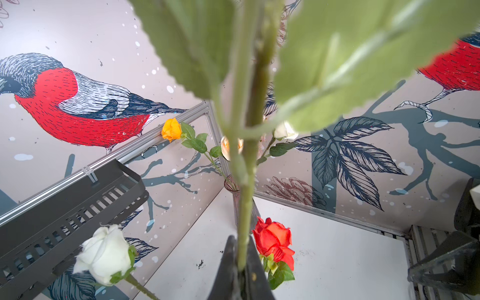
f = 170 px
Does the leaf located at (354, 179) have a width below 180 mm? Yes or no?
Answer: yes
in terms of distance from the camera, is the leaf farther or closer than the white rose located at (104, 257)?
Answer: farther
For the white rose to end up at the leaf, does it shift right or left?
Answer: right
